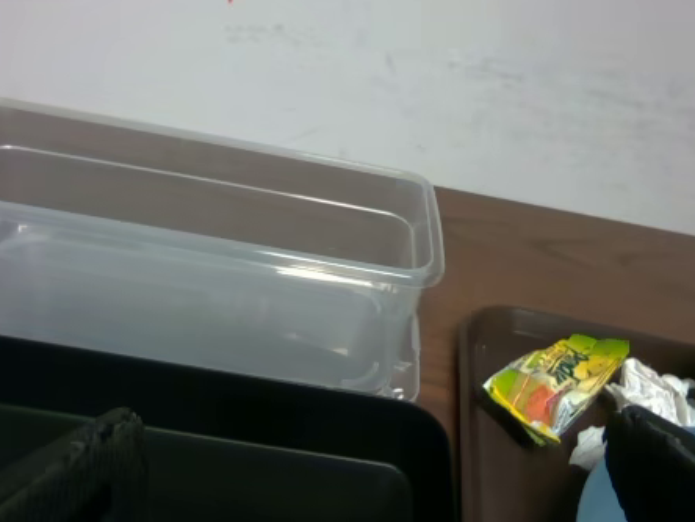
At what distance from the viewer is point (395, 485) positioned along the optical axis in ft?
0.87

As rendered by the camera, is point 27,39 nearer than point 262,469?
No

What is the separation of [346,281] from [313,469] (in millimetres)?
99

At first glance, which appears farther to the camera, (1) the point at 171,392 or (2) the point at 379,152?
(2) the point at 379,152

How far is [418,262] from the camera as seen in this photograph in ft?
0.99

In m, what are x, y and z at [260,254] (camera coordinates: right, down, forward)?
(-0.043, -0.003, 0.257)

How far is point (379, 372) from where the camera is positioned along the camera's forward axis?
1.015ft

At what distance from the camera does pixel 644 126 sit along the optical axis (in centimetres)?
55.1

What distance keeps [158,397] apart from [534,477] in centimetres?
20.8

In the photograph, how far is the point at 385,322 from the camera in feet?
0.92

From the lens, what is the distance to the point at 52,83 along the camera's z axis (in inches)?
23.87

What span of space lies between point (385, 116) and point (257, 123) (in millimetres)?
151

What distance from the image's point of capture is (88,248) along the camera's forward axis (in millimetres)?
265

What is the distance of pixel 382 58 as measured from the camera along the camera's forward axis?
0.55m

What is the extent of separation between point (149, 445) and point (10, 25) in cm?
54.7

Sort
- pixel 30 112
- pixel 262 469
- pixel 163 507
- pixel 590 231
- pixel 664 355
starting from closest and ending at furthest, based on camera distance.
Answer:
pixel 163 507 < pixel 262 469 < pixel 30 112 < pixel 664 355 < pixel 590 231

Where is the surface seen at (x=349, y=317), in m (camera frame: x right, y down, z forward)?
(0.002, 0.031, 0.280)

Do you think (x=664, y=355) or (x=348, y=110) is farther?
(x=348, y=110)

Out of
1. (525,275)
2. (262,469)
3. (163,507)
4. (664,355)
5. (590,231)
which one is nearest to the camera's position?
(163,507)

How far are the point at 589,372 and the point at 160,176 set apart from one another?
328 mm

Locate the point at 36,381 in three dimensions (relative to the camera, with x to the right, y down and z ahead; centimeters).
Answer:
(-15.9, 6.2, 26.9)

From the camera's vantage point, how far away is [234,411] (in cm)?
26.9

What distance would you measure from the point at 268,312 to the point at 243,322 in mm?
16
